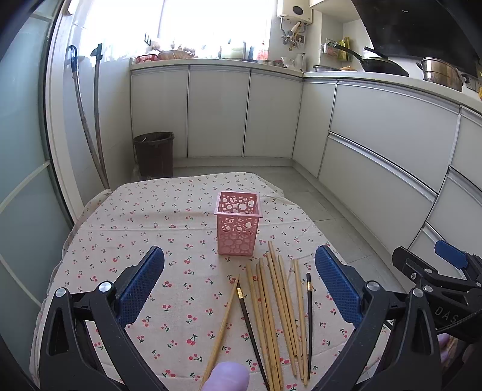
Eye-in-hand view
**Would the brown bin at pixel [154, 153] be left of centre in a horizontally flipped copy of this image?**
no

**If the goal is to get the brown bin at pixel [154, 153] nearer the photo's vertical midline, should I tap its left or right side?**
left

